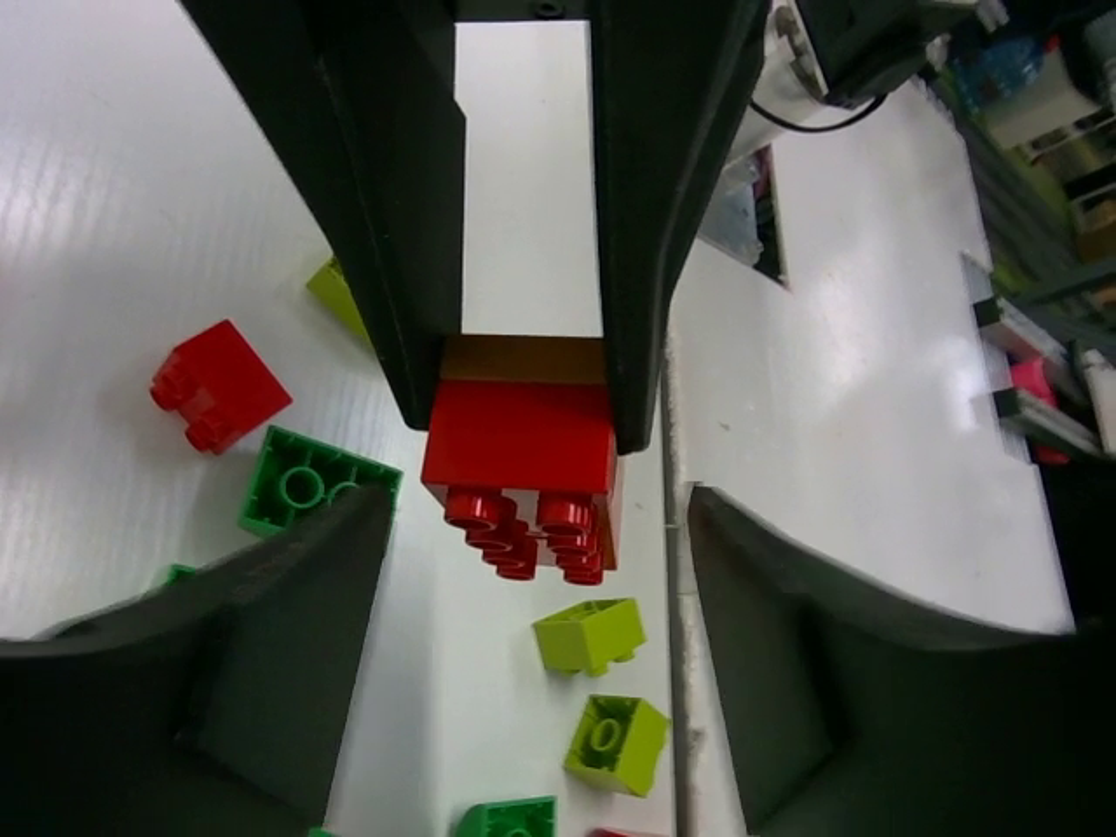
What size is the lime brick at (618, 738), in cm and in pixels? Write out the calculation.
Real size: about 3.5 cm
Opposite edges: (604, 789), (631, 698)
Apparent size = sqrt((631 - 604)^2 + (789 - 698)^2) = 95 px
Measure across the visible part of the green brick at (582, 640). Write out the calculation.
Real size: about 4.3 cm
Opposite edges: (539, 652), (642, 626)
Apparent size = sqrt((642 - 539)^2 + (652 - 626)^2) = 106 px
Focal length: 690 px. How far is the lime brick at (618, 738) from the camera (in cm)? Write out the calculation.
Distance = focal length * real size / apparent size = 690 * 3.5 / 95 = 25.4 cm
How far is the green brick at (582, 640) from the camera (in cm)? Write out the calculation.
Distance = focal length * real size / apparent size = 690 * 4.3 / 106 = 28.0 cm
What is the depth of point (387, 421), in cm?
26.4
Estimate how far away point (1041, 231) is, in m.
3.91
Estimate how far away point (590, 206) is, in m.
0.38
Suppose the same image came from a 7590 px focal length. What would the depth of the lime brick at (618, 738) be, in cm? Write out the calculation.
Distance = focal length * real size / apparent size = 7590 * 3.5 / 95 = 279.6 cm
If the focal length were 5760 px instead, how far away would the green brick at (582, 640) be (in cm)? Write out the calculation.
Distance = focal length * real size / apparent size = 5760 * 4.3 / 106 = 233.7 cm
